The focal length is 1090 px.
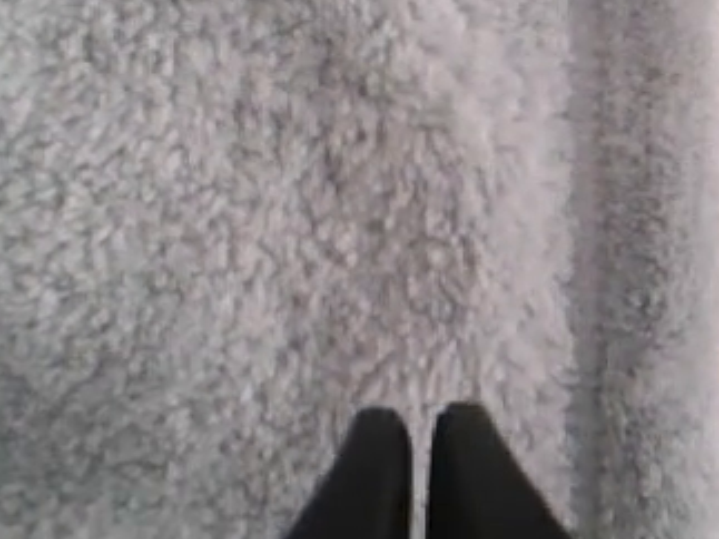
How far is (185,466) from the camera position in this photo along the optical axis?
0.146 meters

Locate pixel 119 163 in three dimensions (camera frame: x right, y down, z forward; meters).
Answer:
(-0.030, -0.013, 0.140)

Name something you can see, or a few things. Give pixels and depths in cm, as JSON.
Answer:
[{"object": "towel", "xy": [123, 152], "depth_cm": 14.0}]

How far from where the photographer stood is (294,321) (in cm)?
14.2

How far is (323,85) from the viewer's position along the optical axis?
0.451ft

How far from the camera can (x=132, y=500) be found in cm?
14.7

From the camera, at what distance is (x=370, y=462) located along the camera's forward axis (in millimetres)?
102

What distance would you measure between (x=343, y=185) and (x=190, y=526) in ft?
0.160

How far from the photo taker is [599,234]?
139mm

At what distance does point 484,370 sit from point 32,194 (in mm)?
62

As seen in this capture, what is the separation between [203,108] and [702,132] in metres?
0.063

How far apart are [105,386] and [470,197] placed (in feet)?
0.173

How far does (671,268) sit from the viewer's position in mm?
140

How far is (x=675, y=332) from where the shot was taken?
141 millimetres

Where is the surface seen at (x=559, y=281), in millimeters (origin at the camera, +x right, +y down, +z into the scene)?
(26, 2, 141)
